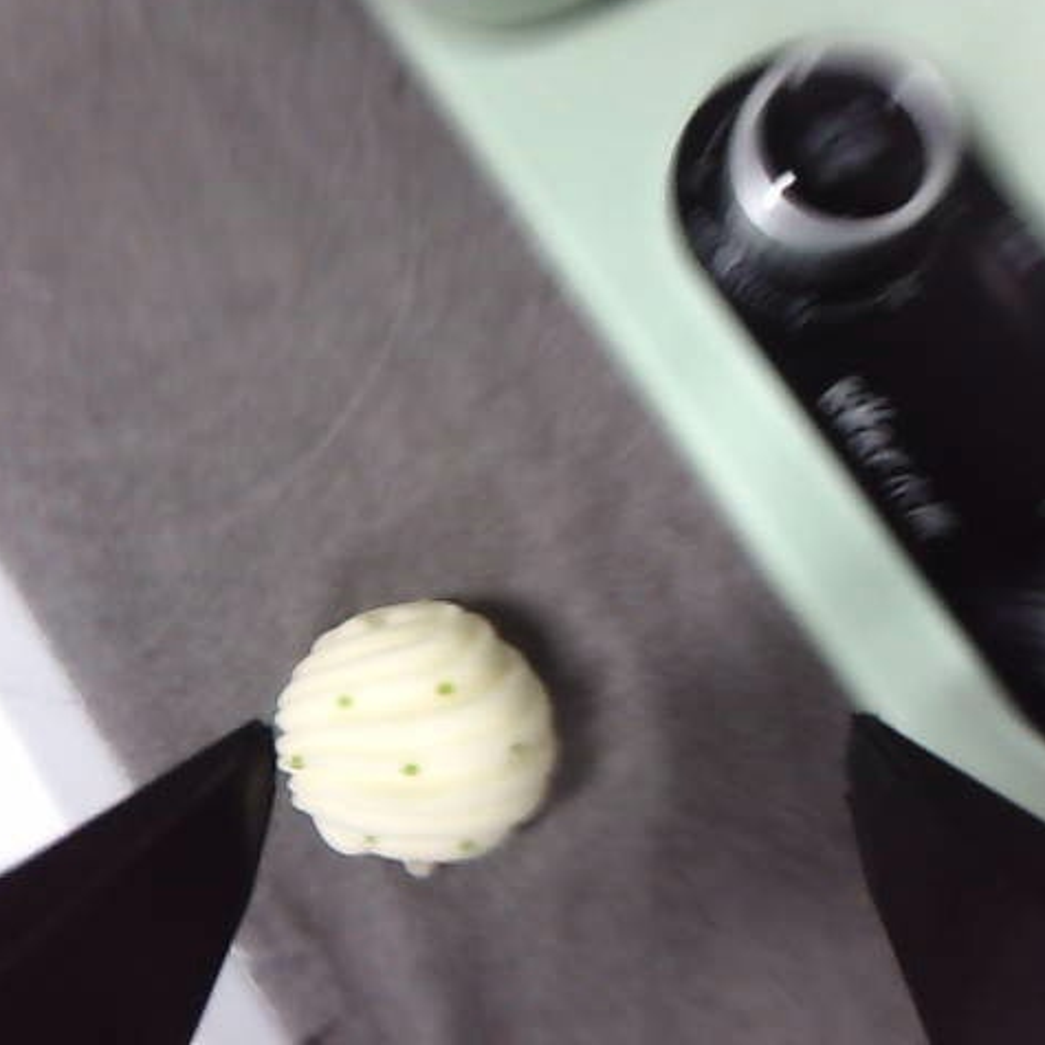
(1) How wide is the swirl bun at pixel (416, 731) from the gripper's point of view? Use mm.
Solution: Roughly 53 millimetres.
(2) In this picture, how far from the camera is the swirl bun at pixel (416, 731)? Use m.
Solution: Roughly 0.19 metres.
